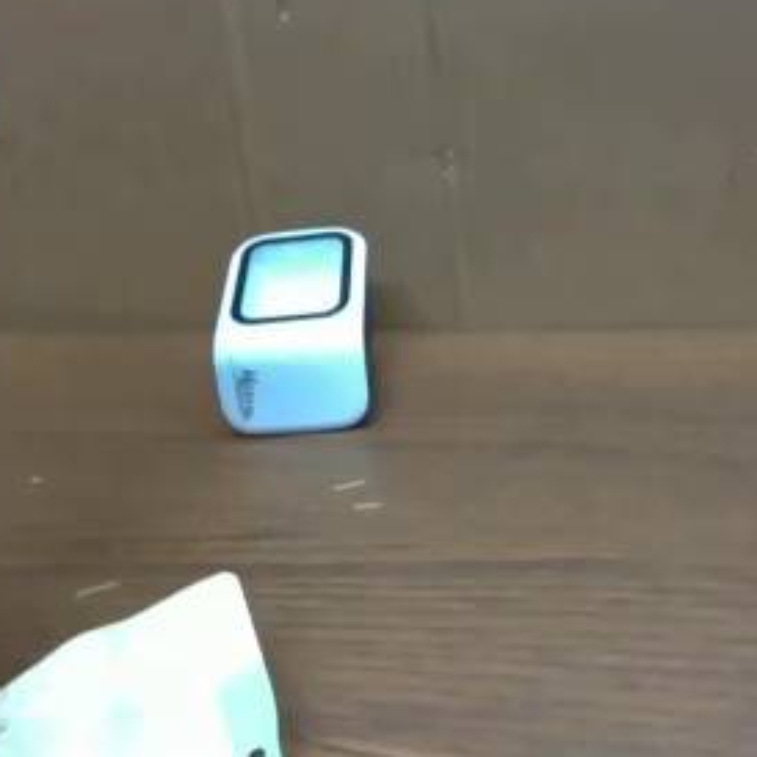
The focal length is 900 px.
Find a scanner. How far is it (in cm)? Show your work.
Location: (296, 332)
Opposite edges: (212, 335), (367, 328)
Span in pixels = √((367 - 212)² + (335 - 328)²) = 155 px
True span ≈ 9.2 cm
Depth = focal length · true span / span in pixels = 900 · 9.2 / 155 = 53.4 cm
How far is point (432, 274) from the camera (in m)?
0.642
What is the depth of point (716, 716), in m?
0.310
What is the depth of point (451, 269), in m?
0.636
